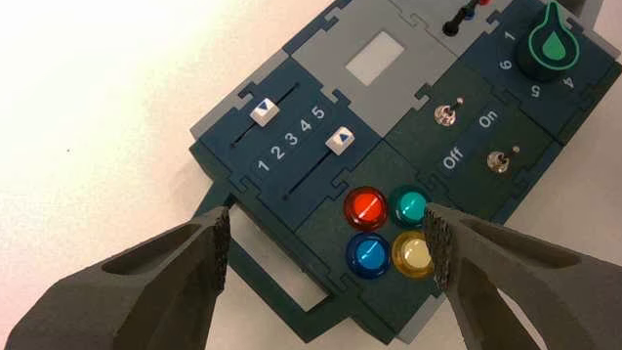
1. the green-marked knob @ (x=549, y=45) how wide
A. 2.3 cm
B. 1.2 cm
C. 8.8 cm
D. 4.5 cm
D
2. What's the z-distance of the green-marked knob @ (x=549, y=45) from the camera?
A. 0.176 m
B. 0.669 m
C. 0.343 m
C
